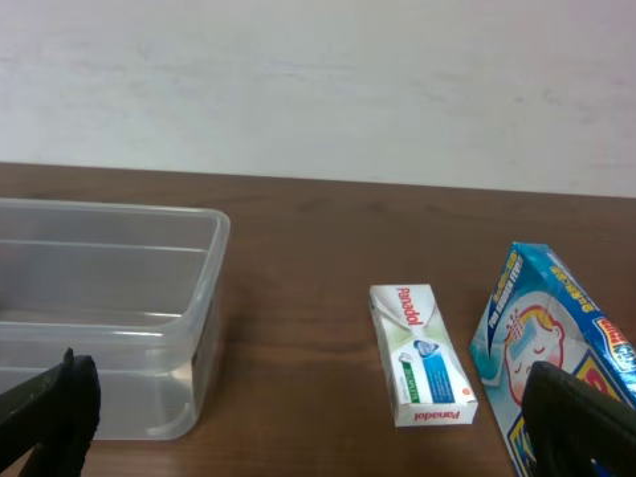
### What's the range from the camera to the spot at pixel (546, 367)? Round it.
Close to 0.09 m.

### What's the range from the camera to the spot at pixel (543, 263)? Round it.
Close to 0.27 m.

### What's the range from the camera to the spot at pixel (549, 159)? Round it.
Close to 0.61 m.

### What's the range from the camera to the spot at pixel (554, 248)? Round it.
Close to 0.49 m.

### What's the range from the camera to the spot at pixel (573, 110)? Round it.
Close to 0.57 m.

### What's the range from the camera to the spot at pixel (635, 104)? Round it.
Close to 0.57 m.

